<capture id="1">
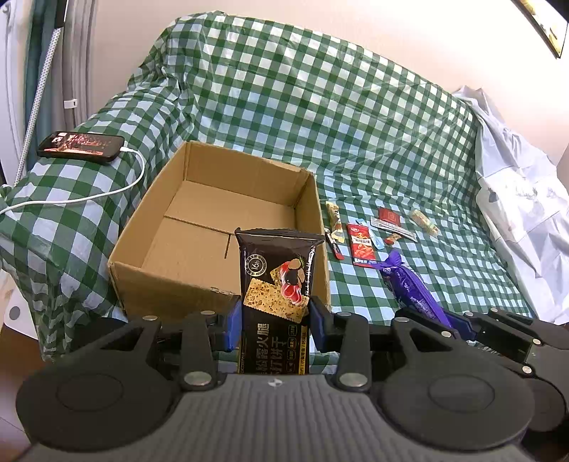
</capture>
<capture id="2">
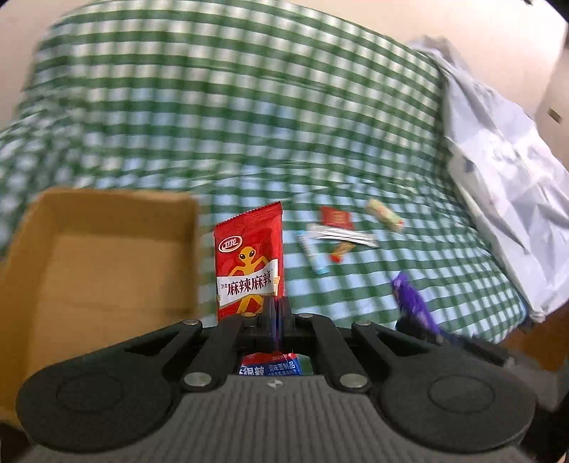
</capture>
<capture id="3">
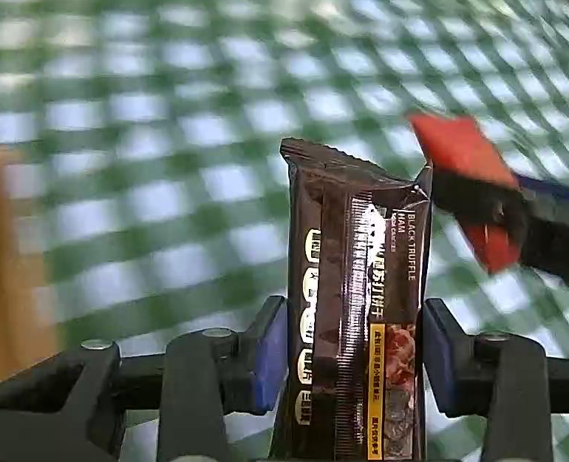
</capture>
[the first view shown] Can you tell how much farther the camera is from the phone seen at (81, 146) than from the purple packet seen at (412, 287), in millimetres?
How much farther the phone seen at (81, 146) is than the purple packet seen at (412, 287) from the camera: 159 mm.
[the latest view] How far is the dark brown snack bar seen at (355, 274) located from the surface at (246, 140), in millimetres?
The surface at (246, 140) lies at a distance from the dark brown snack bar seen at (355, 274) of about 349 mm.
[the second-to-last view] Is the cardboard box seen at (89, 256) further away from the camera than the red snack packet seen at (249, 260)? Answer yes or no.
yes
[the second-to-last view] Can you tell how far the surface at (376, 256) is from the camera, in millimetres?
The range from the camera to the surface at (376, 256) is 564 mm.
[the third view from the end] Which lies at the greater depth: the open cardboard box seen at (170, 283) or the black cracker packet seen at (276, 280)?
Of the open cardboard box seen at (170, 283) and the black cracker packet seen at (276, 280), the more distant from the viewpoint is the open cardboard box.
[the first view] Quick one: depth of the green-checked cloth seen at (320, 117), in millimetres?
Looking through the camera, the green-checked cloth seen at (320, 117) is about 774 mm away.
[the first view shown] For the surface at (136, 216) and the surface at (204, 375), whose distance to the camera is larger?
Ranking the surface at (136, 216) and the surface at (204, 375) by depth, the farther comes out as the surface at (136, 216).
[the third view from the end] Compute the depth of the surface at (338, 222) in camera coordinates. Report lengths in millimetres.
The surface at (338, 222) is at a depth of 649 mm.
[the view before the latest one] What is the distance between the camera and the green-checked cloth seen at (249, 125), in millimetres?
From the look of it, the green-checked cloth seen at (249, 125) is 616 mm from the camera.
